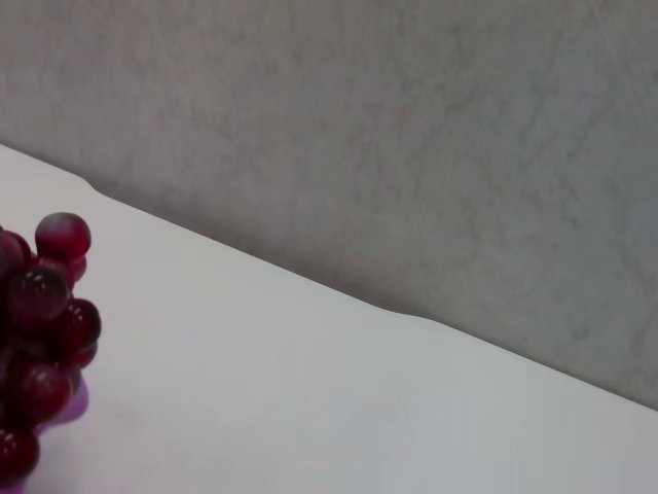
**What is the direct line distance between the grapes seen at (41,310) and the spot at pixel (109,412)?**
140 millimetres.

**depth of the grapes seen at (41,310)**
205 millimetres.

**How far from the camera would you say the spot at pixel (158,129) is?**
640 millimetres.

